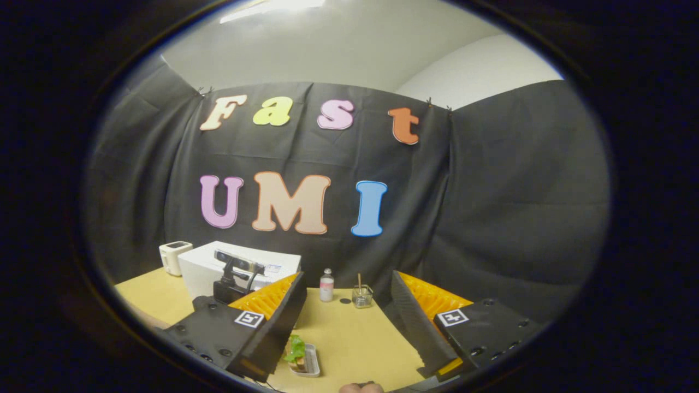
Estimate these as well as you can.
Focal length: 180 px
From the look of it, the stick at column 359, row 280 is 75.0 cm from the camera.
Pixel column 319, row 190 appears at a camera distance of 82.9 cm.
In terms of distance to the camera, between the table at column 355, row 333 and the small bottle at column 326, row 285 the larger belongs to the small bottle.
Pixel column 452, row 302 lies at roughly 7.9 cm from the camera.
Between pixel column 384, row 278 and pixel column 355, row 293, the one more in the foreground is pixel column 355, row 293.
